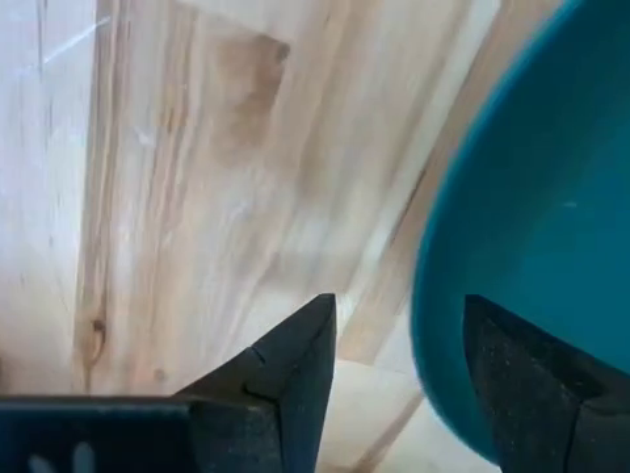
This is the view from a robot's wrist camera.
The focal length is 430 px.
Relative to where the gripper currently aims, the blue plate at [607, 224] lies 2.6 in right and 0.6 in up.
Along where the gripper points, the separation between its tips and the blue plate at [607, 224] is 1.2 in.
